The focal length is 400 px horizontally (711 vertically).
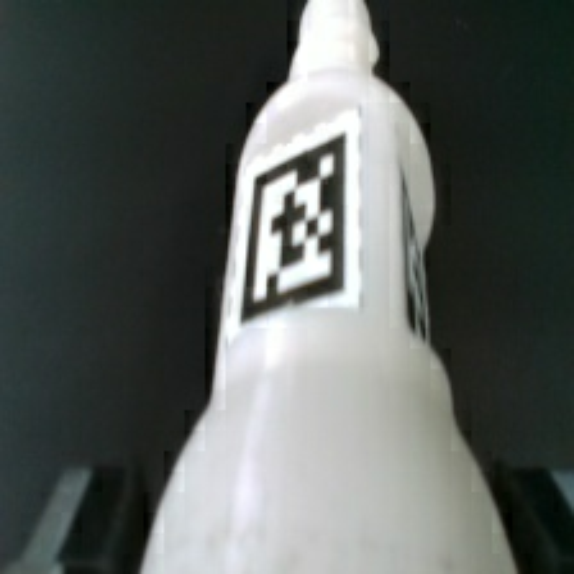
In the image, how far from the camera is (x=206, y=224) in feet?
0.38

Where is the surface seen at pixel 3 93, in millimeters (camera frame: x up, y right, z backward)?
(31, -83, -116)

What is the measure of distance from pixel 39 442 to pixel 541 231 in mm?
150

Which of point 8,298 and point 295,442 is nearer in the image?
point 295,442

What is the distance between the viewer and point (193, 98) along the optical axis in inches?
4.90

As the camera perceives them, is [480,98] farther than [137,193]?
Yes

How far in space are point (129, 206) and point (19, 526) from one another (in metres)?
0.05

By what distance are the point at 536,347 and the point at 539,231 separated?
24 millimetres

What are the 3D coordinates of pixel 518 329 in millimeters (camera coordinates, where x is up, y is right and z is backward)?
(-8, 69, -123)

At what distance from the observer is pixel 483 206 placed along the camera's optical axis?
0.431 ft

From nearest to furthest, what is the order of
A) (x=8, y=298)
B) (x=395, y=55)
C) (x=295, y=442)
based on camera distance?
(x=295, y=442)
(x=8, y=298)
(x=395, y=55)

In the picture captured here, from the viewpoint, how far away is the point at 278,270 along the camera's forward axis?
7.3 cm

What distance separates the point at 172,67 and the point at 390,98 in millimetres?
79

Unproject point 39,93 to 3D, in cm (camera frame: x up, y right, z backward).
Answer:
(3.1, -7.3, -11.8)

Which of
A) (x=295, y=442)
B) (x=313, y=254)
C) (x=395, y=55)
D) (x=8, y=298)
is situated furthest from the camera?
(x=395, y=55)

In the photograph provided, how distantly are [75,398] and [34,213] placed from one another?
3.2 cm

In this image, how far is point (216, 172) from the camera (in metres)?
0.12

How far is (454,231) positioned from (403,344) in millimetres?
80

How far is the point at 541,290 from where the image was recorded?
0.13 m

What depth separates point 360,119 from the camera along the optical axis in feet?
0.25

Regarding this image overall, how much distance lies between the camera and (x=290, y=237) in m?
0.07

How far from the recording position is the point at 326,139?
0.08m

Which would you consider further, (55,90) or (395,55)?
(395,55)
